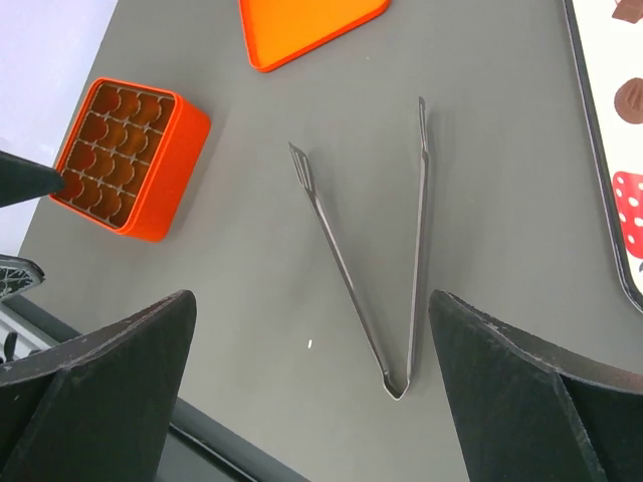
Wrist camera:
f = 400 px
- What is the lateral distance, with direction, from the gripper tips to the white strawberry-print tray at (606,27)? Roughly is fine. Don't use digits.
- Right: ten inches
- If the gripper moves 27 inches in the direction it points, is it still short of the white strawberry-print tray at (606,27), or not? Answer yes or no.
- No
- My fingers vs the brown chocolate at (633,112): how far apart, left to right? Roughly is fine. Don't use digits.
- Right: ten inches
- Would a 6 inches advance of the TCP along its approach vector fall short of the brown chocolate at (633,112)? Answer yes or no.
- Yes
